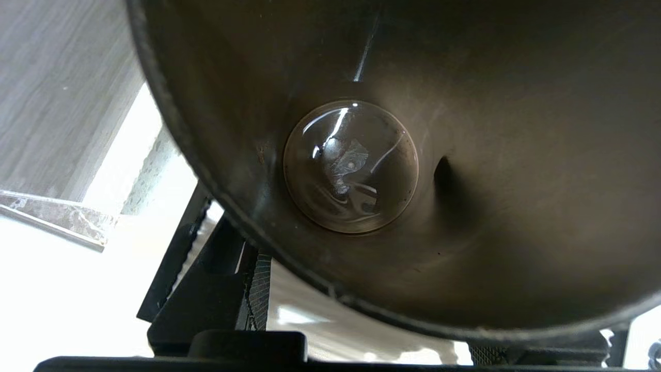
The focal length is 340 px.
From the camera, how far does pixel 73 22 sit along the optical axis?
0.123 metres

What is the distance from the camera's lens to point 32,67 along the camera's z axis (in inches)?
4.47

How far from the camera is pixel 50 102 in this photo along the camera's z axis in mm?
125

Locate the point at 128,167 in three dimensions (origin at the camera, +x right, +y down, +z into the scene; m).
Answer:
(-0.109, -0.012, 0.182)

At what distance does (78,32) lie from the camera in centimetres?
12.6

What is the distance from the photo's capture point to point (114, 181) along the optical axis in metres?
0.176

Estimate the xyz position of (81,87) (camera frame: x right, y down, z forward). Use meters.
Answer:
(-0.100, -0.042, 0.135)

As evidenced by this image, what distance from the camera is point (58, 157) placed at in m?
0.137

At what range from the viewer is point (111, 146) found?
16.6 centimetres

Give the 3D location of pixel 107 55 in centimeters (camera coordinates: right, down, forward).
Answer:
(-9.5, -5.7, 14.3)

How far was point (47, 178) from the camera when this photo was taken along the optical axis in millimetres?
135

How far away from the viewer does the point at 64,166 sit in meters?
0.142
